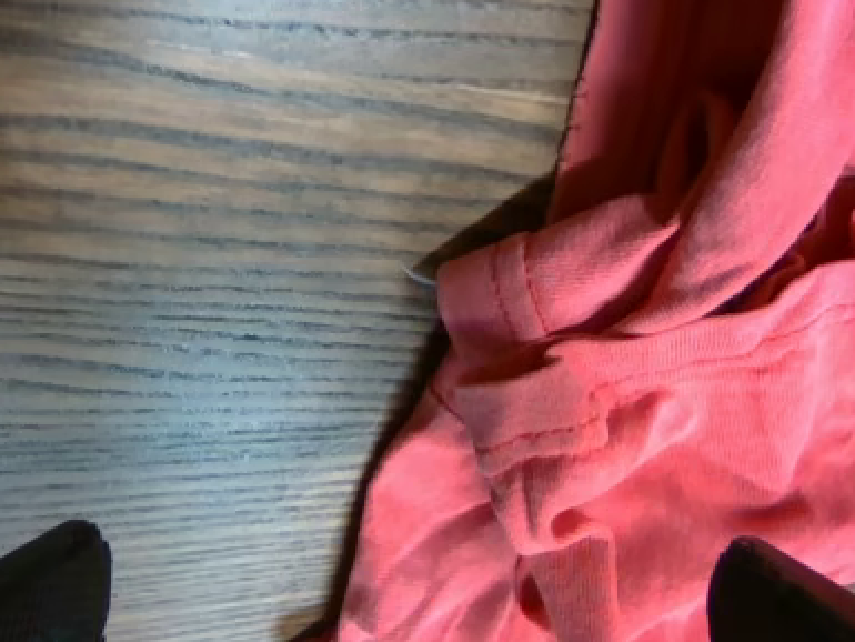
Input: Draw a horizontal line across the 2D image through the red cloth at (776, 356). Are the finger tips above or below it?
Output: below
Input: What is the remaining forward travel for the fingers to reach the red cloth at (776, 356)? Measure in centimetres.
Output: 5.8
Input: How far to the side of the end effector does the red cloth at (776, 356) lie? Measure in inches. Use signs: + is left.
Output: -3.0
